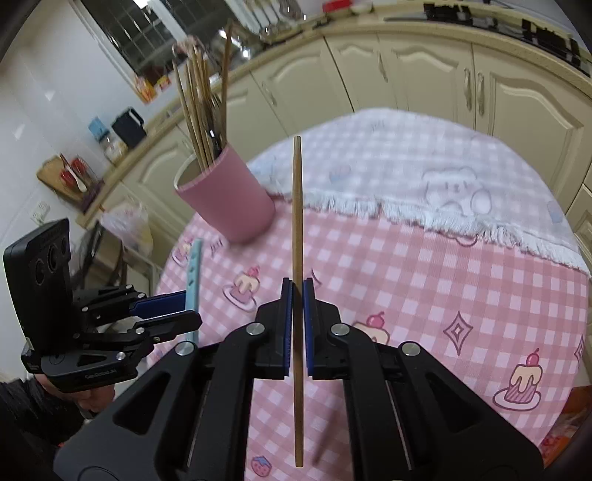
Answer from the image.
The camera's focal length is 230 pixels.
How far away does the spot at (355, 363) sit from the point where this was shot? I need it in centimetres. Return JSON.
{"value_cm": 6.1}

Looking at this photo, what's the depth of the spot at (130, 116)? I need it in centimetres. Return JSON.
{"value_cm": 93.6}

What distance separates the spot at (384, 240) from the camera? I need it in centimetres. Return JSON.
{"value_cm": 22.2}

